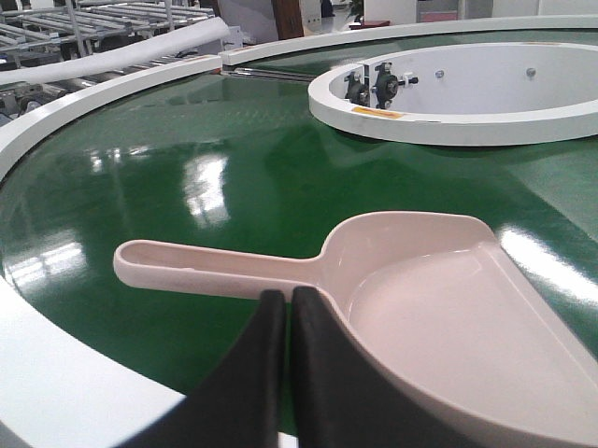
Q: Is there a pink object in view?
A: Yes, there is a pale pink object in the foreground.
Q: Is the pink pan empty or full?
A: Empty
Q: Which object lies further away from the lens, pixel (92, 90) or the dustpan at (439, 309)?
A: pixel (92, 90)
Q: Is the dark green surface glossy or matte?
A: Glossy, with bright reflections
